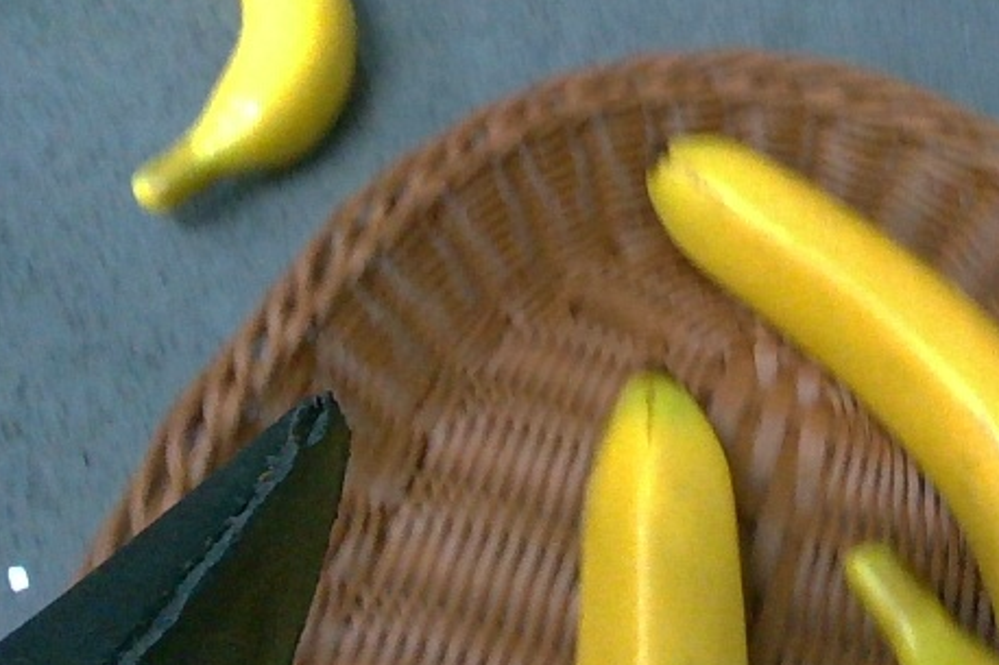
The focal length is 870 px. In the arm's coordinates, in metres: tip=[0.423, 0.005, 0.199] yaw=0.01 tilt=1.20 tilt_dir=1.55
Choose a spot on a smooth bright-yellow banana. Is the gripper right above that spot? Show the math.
Smooth bright-yellow banana: pixel (662, 629)
Where the gripper would land: (586, 651)
Gap right in the picture ~ 0.016 m
Gap up in the picture ~ 0.003 m
Picture right, in the arm's axes = (cos(yaw), sin(yaw)) = (cos(0.01), sin(0.01)) = (1.000, 0.010)
Picture up, in the arm's axes = (-sin(yaw), cos(yaw)) = (-0.010, 1.000)
Move = gap right * picture right + gap up * picture up = 0.016 * (1.000, 0.010) + 0.003 * (-0.010, 1.000) = (0.016, 0.003) m
Goal = tip + move = (0.423, 0.005) + (0.016, 0.003) = (0.439, 0.008) m
Length of the move = sqrt(0.016**2 + 0.003**2) = 0.016 m
Lined up (within 0.02 m)? 0.016 < 0.02, so yes
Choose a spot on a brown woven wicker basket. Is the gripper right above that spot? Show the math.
Brown woven wicker basket: pixel (478, 301)
Where the gripper would land: (586, 651)
Gap right in the picture ~ -0.035 m
Gap up in the picture ~ 0.098 m
Picture right, in the arm's axes = (cos(yaw), sin(yaw)) = (cos(0.01), sin(0.01)) = (1.000, 0.010)
Picture up, in the arm's axes = (-sin(yaw), cos(yaw)) = (-0.010, 1.000)
Move = gap right * picture right + gap up * picture up = -0.035 * (1.000, 0.010) + 0.098 * (-0.010, 1.000) = (-0.036, 0.098) m
Goal = tip + move = (0.423, 0.005) + (-0.036, 0.098) = (0.387, 0.103) m
Length of the move = sqrt((-0.036)**2 + 0.098**2) = 0.104 m
Lined up (within 0.02 m)? 0.104 >= 0.02, so no
